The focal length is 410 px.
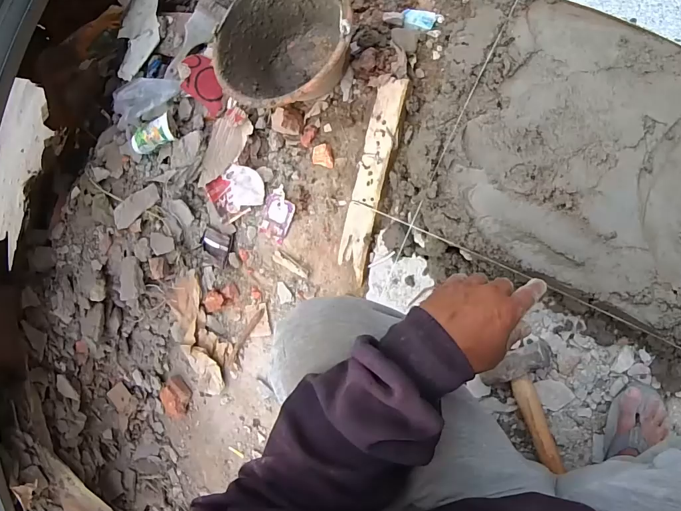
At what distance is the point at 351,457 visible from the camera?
0.259m

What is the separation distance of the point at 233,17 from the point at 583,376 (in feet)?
2.708

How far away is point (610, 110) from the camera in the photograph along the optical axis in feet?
1.418

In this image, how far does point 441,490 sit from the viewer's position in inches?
12.48

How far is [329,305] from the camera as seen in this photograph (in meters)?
0.341

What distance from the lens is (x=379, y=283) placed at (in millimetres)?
689

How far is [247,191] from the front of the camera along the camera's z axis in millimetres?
799

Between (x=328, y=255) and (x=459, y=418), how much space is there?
1.516 feet

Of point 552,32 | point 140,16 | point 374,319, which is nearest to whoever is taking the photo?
point 374,319

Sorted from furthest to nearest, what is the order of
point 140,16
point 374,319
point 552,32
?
point 140,16 → point 552,32 → point 374,319

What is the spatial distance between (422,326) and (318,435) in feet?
0.371

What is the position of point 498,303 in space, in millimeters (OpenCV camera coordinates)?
(116, 36, 285)

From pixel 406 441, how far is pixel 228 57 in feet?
2.191

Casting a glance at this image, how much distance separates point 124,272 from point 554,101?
0.899 meters

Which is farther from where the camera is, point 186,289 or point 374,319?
point 186,289

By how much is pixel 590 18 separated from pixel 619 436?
0.619m

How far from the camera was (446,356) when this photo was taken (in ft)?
0.858

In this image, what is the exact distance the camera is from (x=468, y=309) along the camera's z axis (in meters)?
0.279

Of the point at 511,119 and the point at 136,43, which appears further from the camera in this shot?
the point at 136,43

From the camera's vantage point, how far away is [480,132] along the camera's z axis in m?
0.514

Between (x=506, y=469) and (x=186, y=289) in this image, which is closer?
(x=506, y=469)

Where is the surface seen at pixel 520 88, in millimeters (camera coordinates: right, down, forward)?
(234, -236, 492)

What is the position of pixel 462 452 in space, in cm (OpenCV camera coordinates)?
(10.6, 18.3, 33.7)
